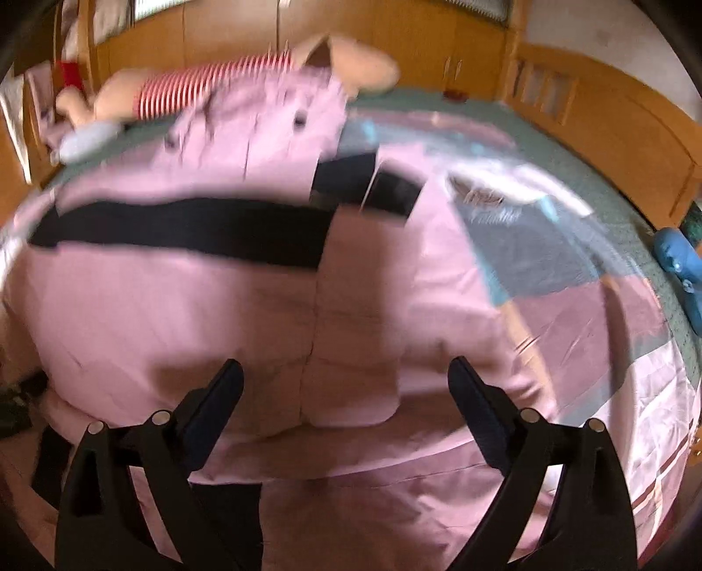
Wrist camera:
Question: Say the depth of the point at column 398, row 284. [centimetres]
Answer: 16

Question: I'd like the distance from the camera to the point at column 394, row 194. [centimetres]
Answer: 19

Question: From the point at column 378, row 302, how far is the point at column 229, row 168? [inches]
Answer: 10

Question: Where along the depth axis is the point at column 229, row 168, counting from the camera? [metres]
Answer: 0.27

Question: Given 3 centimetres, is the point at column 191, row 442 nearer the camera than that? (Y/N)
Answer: N

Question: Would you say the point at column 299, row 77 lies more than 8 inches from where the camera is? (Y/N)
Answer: Y

